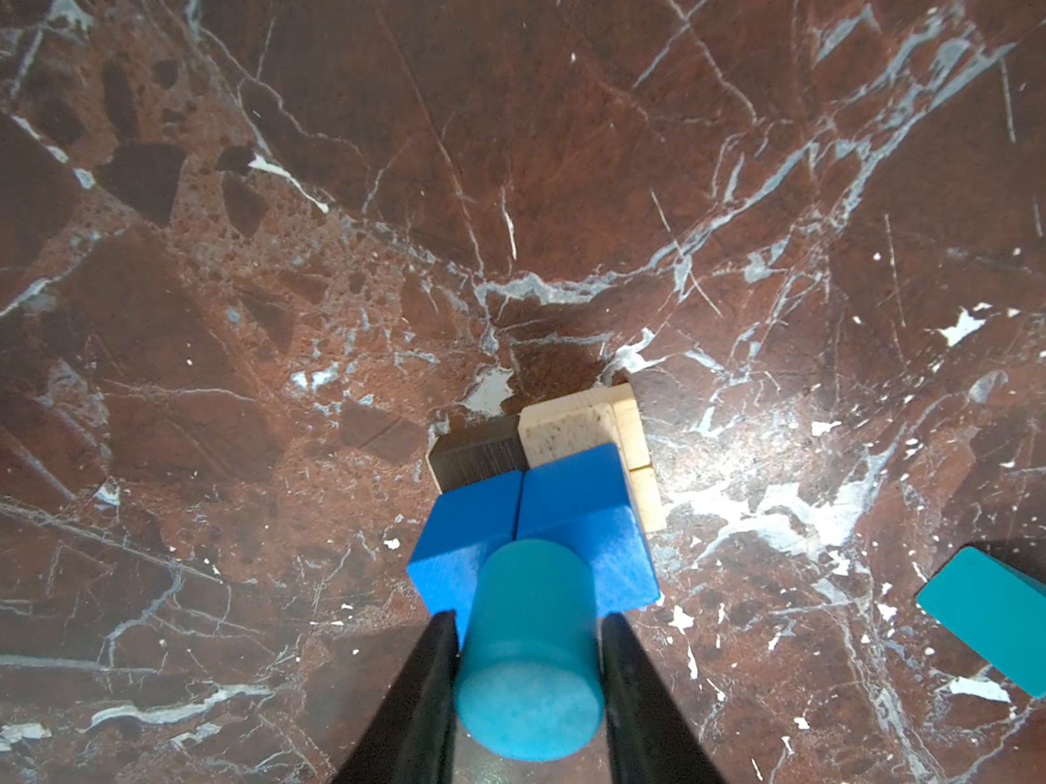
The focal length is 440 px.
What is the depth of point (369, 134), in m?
0.136
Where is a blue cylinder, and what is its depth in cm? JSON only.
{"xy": [527, 687], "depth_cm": 8.2}
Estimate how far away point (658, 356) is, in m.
0.153
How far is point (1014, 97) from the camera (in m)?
0.122
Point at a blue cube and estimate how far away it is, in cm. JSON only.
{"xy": [470, 526], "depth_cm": 11.9}
